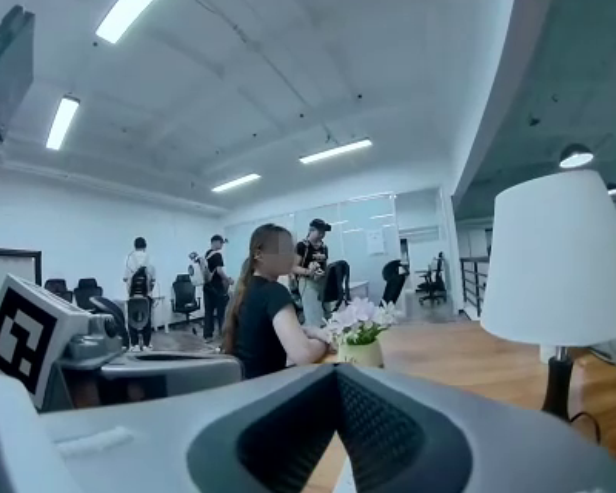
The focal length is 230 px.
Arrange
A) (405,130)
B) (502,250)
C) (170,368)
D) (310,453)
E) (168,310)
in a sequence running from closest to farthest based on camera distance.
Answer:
(310,453)
(170,368)
(502,250)
(405,130)
(168,310)

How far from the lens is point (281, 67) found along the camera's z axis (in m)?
2.66

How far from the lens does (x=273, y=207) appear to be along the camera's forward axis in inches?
203.08

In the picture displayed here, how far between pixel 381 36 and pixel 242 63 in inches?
69.24

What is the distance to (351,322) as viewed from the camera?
548 millimetres

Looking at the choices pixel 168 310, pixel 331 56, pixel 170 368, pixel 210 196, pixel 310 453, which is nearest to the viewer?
pixel 310 453

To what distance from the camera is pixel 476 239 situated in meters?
5.05

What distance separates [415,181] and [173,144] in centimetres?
464.4

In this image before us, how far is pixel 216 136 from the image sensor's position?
13.347ft

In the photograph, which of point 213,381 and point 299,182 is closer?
point 213,381

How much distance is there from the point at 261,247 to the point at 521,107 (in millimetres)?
3973

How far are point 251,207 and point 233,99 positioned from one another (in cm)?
260.3

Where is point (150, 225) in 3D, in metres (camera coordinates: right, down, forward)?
(-3.340, -0.439, 4.510)

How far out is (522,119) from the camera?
2434 mm

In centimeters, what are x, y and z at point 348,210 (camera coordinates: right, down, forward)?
(77.5, -69.9, 437.2)

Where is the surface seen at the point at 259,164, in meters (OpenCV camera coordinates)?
(-1.123, -1.867, 5.139)

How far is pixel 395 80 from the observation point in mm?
2819

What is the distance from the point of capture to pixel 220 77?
9.005ft

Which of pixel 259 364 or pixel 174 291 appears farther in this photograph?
pixel 174 291

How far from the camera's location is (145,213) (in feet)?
14.64

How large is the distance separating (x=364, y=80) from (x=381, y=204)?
6.929ft

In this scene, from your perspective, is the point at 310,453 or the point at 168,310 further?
the point at 168,310

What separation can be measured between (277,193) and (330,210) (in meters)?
1.33
